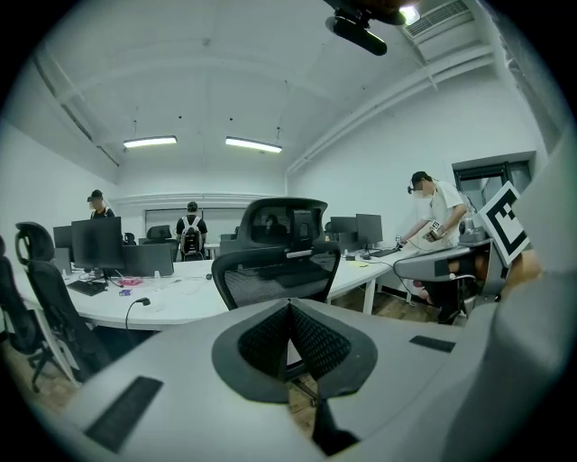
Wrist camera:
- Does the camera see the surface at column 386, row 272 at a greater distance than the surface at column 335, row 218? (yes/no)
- No
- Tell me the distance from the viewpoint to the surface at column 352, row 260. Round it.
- 4 ft
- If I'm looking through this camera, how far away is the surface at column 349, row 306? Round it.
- 5 ft
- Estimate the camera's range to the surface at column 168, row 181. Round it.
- 9 ft
